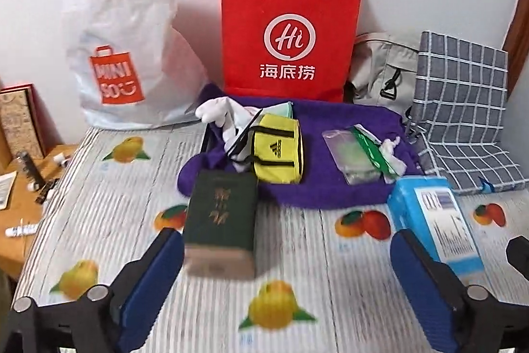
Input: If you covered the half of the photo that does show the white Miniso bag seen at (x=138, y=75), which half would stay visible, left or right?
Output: Right.
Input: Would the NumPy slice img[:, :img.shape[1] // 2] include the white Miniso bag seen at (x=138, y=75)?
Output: Yes.
